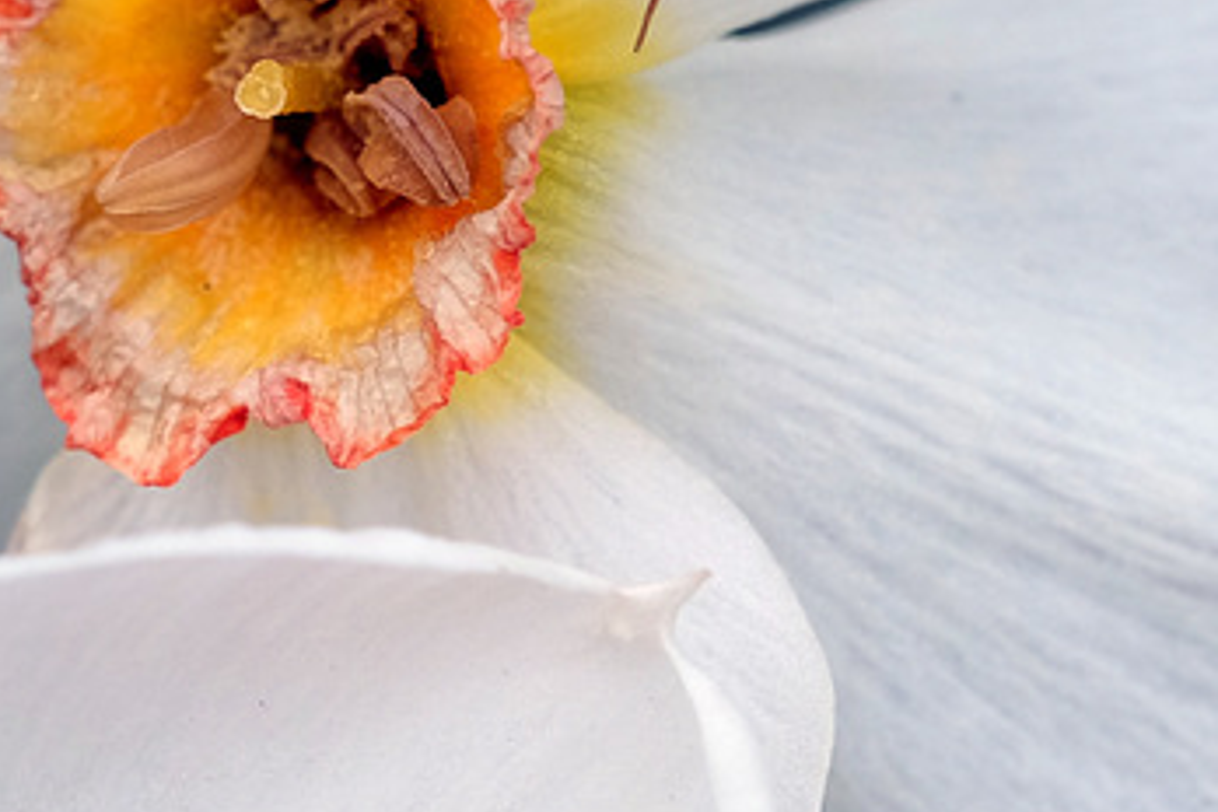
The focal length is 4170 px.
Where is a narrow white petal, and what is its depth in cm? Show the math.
Location: (530, 509)
Opposite edges: (68, 453), (810, 635)
Size in pixels = sqrt((810 - 68)^2 + (635 - 453)^2) = 764 px
Real size ≈ 1.6 cm
Depth = focal length * real size / size in pixels = 4170 * 1.6 / 764 = 8.7 cm
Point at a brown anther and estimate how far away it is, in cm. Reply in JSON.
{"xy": [183, 169], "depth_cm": 8.6}
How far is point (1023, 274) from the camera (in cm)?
8.6
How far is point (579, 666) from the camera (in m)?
0.075
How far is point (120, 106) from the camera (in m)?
0.087
